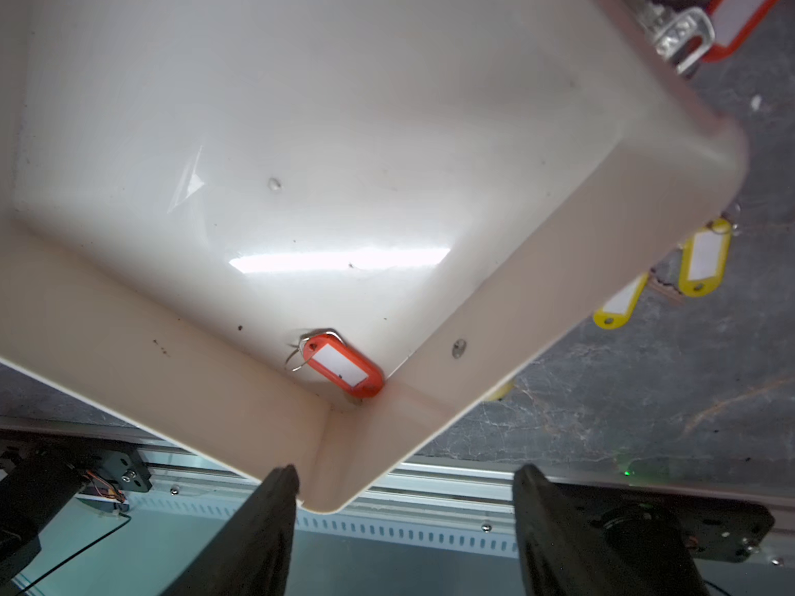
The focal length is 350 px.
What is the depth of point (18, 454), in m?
0.404
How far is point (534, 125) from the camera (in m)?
0.130
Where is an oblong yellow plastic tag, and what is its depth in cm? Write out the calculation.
Position in the image: (705, 249)
Edges: (683, 253), (726, 261)
Span in pixels = √((726 - 683)² + (261 - 253)²) = 44 px
Real span ≈ 2.5 cm
Depth = focal length × real span / span in pixels = 350 × 2.5 / 44 = 19.9 cm
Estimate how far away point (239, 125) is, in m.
0.137
